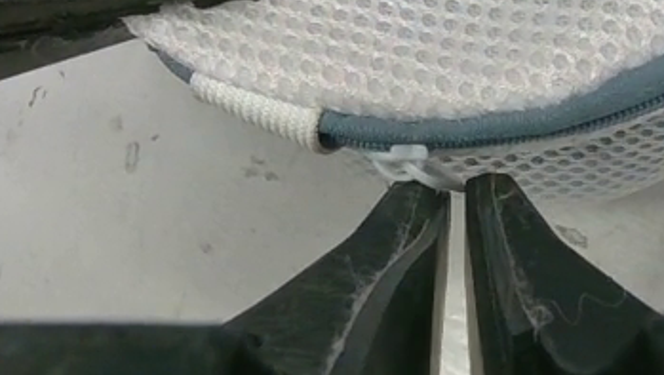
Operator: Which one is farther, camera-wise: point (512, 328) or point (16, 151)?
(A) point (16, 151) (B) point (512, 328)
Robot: (A)
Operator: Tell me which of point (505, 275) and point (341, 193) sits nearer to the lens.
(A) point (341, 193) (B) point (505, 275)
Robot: (B)
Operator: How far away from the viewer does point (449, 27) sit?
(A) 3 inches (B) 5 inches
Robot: (B)
